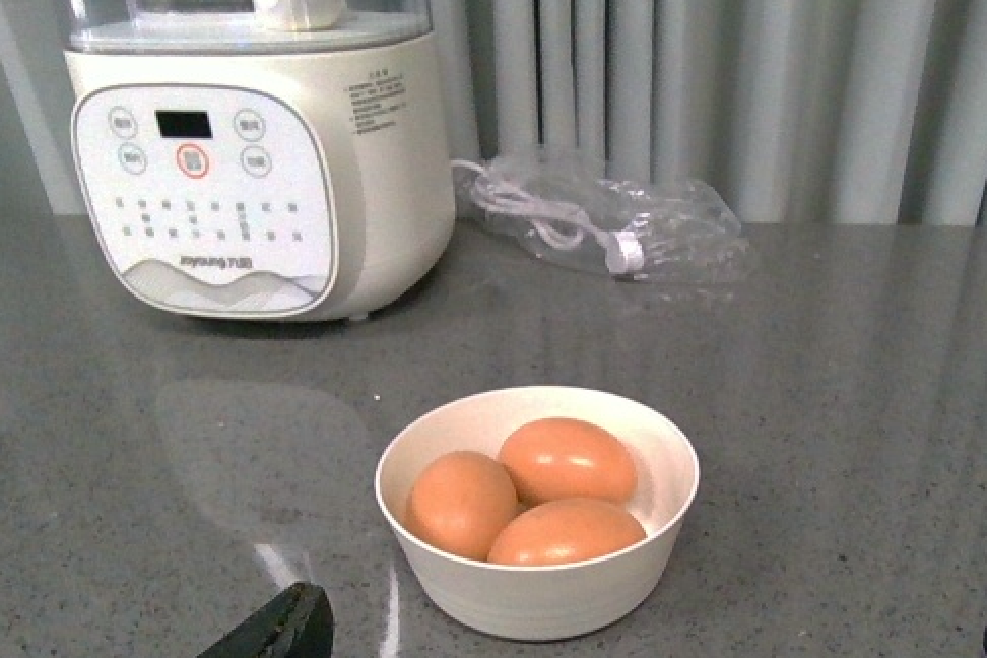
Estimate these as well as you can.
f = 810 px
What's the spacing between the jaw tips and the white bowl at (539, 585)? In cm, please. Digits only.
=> 16
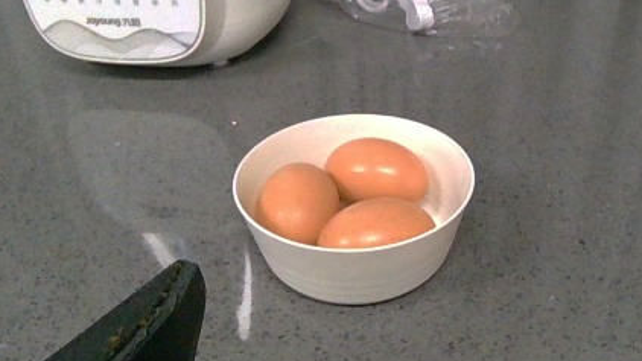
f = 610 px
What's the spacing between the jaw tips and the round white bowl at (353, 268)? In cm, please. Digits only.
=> 17
